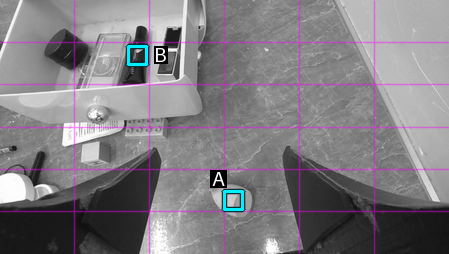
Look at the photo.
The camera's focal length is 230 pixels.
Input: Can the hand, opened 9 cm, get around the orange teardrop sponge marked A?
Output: yes
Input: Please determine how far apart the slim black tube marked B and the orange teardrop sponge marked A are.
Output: 22.6 cm
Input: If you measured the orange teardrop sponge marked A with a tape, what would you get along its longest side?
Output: 5.6 cm
